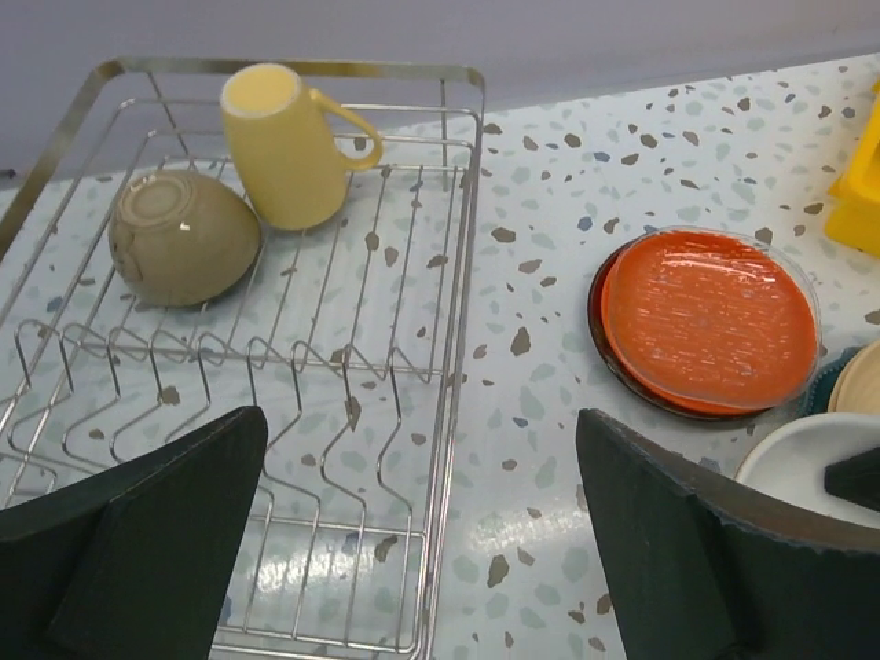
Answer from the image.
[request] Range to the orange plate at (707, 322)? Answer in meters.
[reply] 0.391 meters.
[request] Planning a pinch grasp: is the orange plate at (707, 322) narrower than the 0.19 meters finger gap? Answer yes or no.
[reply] Yes.
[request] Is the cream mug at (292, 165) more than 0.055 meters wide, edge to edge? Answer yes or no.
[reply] Yes.
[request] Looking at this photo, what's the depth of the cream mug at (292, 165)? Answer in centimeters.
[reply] 38.5 centimeters.
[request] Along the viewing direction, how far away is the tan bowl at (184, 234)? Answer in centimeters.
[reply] 37.5 centimeters.
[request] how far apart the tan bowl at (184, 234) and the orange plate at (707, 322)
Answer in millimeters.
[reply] 381 millimeters.
